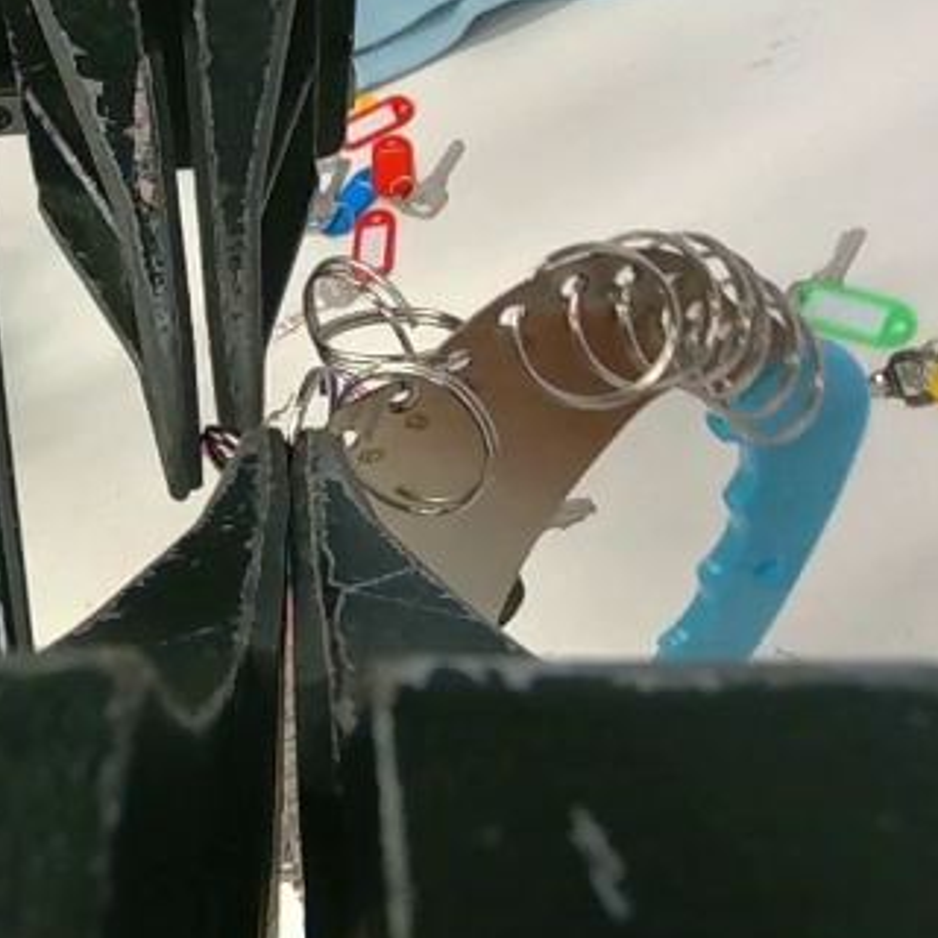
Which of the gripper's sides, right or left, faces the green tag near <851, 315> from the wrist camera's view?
right
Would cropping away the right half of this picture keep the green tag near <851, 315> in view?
no
